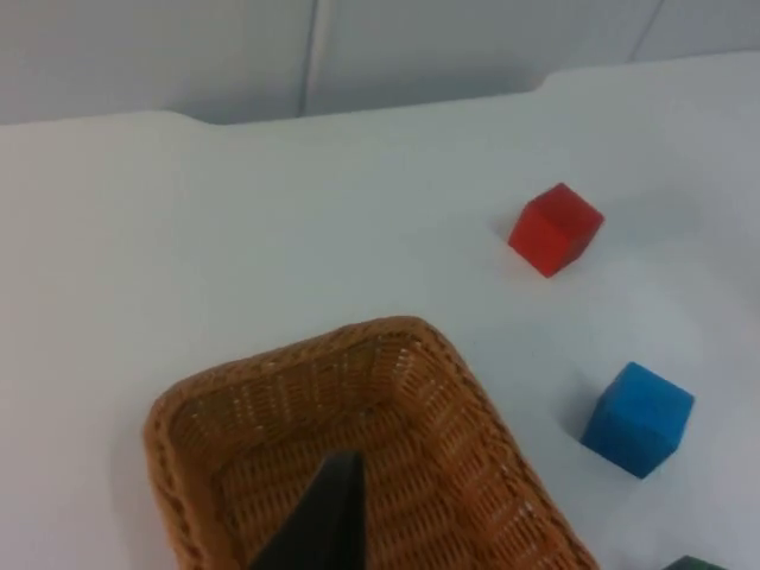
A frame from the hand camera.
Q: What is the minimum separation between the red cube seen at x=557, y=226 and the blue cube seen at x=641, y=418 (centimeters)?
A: 11.4 cm.
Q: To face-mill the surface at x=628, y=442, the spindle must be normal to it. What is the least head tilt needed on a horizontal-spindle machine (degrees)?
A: 2°.
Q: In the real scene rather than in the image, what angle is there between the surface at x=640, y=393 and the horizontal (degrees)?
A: 1°.
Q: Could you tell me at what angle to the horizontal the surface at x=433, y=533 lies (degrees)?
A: 3°.
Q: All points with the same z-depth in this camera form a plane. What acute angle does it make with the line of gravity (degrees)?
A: 49°.
